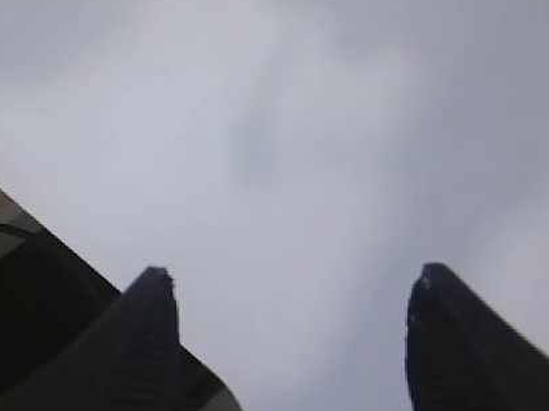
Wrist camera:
Along the camera's viewing axis, point <480, 323> is 9.5 centimeters out.
Point <532, 368> lies at roughly 8.4 centimeters from the camera.
The depth of point <99, 256> is 35.6 centimeters.
Of point <76, 387> and point <155, 282>, the one farther from the camera is point <155, 282>.
